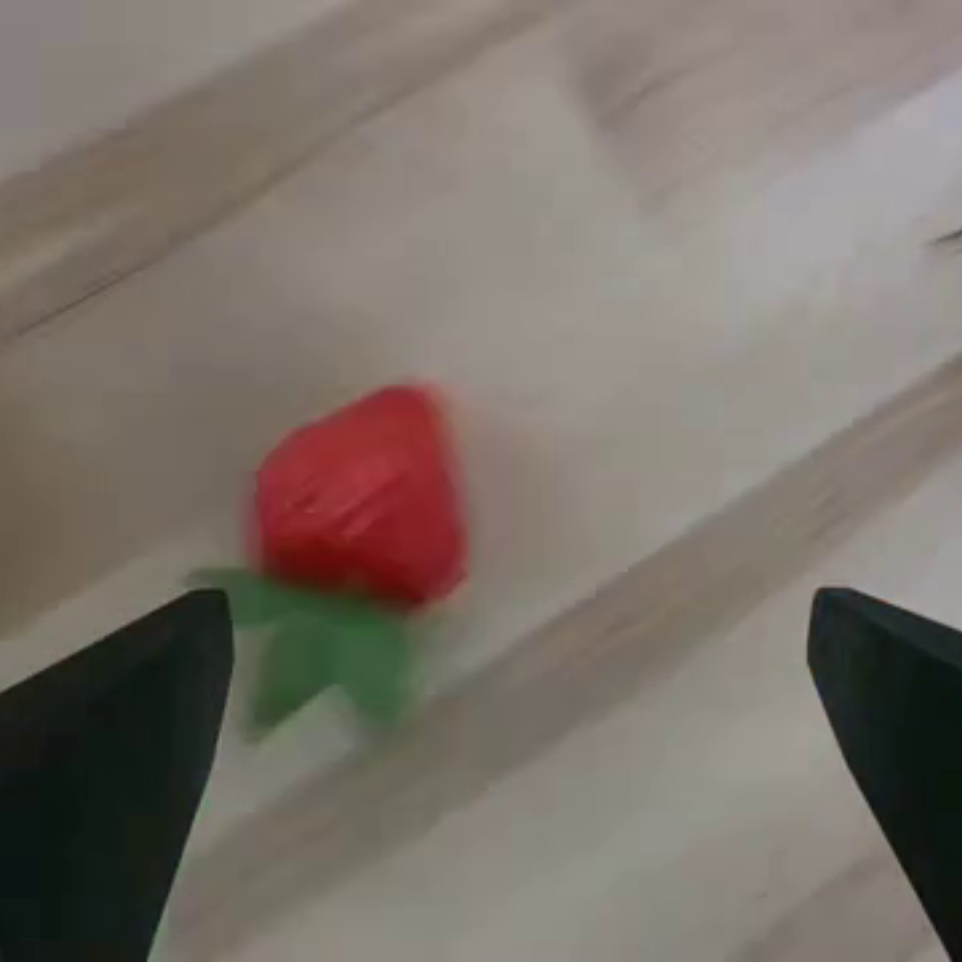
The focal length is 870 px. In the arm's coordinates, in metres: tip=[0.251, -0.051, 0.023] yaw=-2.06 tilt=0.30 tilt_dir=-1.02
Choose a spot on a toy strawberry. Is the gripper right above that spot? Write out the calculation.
Toy strawberry: pixel (356, 501)
Spot straight below the gripper: (493, 561)
Error right in the picture: about -0.023 m
Error up in the picture: about 0.014 m
Picture right, in the arm's axes = (cos(yaw), sin(yaw)) = (cos(-2.06), sin(-2.06)) = (-0.470, -0.883)
Picture up, in the arm's axes = (-sin(yaw), cos(yaw)) = (0.883, -0.470)
Move = error right * picture right + error up * picture up = -0.023 * (-0.470, -0.883) + 0.014 * (0.883, -0.470) = (0.023, 0.014) m
New position = tip + move = (0.251, -0.051) + (0.023, 0.014) = (0.274, -0.037) m
Distance to move = sqrt(0.023^2 + 0.014^2) = 0.027 m
Lined up (within 0.02 m)? 0.027 >= 0.02, so no
